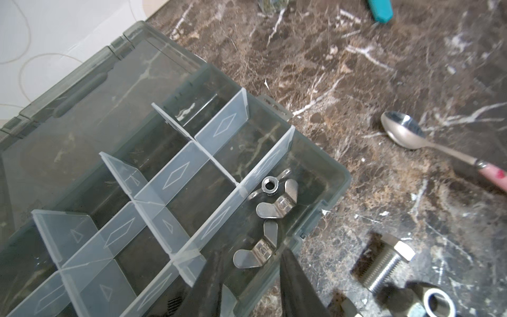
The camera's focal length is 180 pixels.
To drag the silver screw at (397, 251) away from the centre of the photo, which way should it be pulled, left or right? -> right
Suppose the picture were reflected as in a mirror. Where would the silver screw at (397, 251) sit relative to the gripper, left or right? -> left
